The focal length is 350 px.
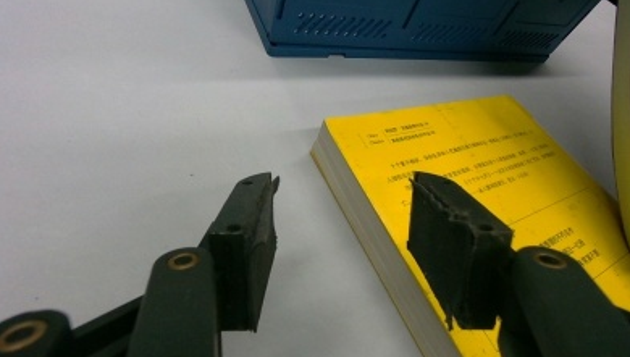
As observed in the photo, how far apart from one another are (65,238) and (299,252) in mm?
80

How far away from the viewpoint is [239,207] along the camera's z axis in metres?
0.079

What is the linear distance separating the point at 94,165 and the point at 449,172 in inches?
5.71

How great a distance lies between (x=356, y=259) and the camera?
0.461 ft

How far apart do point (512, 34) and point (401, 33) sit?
0.102m

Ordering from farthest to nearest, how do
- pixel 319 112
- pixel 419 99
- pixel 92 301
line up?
pixel 419 99 → pixel 319 112 → pixel 92 301

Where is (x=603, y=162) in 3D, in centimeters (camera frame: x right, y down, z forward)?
(19.6, -1.1, 23.6)

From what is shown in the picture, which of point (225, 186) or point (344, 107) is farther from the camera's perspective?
point (344, 107)

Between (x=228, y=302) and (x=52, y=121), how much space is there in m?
0.119

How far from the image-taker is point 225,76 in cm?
17.9

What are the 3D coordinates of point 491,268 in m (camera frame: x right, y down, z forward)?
(0.035, 0.018, 0.069)

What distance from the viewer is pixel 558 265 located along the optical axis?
0.062 m

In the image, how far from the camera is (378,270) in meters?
0.137

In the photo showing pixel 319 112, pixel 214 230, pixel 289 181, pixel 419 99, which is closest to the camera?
pixel 214 230

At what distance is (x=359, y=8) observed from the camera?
195 mm

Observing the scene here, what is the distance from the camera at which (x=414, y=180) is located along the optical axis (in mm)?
92

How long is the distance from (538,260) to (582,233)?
123 mm

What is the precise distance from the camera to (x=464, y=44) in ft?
0.815

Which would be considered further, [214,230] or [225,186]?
[225,186]

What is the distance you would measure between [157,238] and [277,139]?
0.069 metres

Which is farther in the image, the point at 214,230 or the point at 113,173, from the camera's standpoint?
the point at 113,173

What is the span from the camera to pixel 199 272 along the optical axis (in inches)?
2.45

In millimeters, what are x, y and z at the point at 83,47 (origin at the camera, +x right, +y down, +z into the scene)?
(-111, -63, 164)
